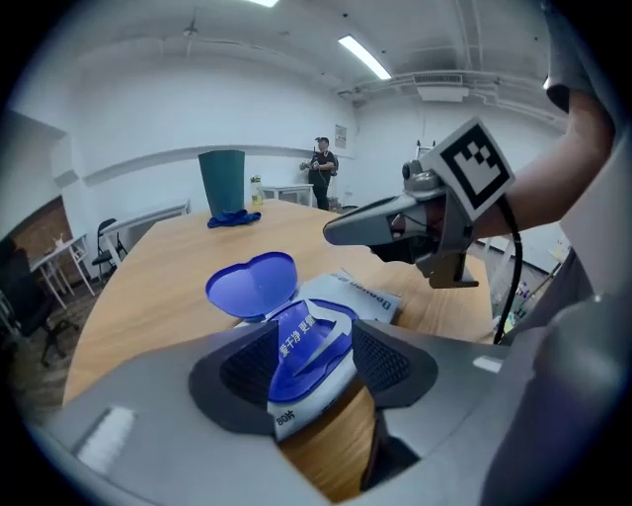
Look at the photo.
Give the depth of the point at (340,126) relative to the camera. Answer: 3015 millimeters from the camera.
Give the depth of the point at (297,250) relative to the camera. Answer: 332 millimeters from the camera.
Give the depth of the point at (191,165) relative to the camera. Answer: 1686 millimeters from the camera.
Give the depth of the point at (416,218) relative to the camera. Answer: 108 millimeters from the camera.
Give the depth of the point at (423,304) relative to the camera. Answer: 179 millimeters from the camera.
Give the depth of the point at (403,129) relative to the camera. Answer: 2596 millimeters from the camera.
